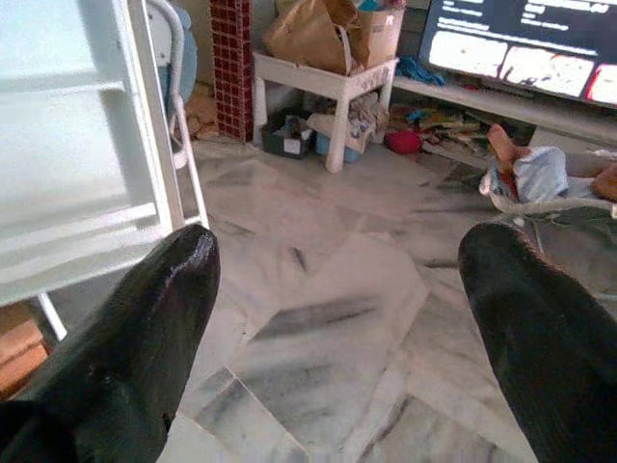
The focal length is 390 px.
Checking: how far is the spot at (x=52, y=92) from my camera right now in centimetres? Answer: I'd estimate 54.8 cm.
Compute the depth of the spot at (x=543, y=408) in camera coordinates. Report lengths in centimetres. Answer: Close to 6.9 cm.
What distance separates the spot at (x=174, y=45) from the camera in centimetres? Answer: The camera is 77.5 cm from the spot at (x=174, y=45).
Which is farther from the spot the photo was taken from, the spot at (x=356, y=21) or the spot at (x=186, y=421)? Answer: Farther: the spot at (x=356, y=21)
